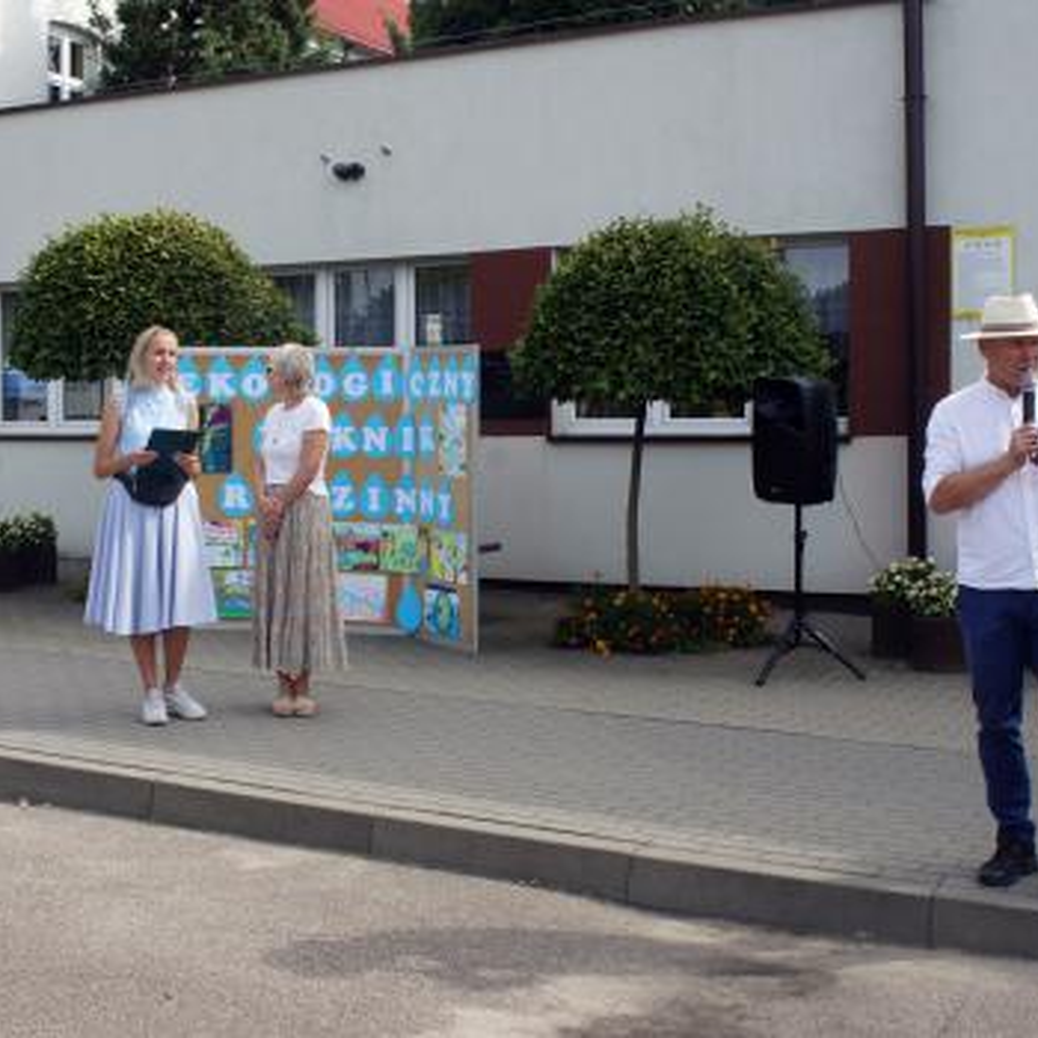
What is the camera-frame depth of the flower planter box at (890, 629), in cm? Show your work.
Edges: (890, 600), (890, 659)
Physical size across the line of sight ≈ 37.1 cm
Size in the image = 659 - 600 = 59 px
Focal length ≈ 1700 px
Depth = focal length * physical size / size in the image = 1700 * 37.1 / 59 = 1069.0 cm
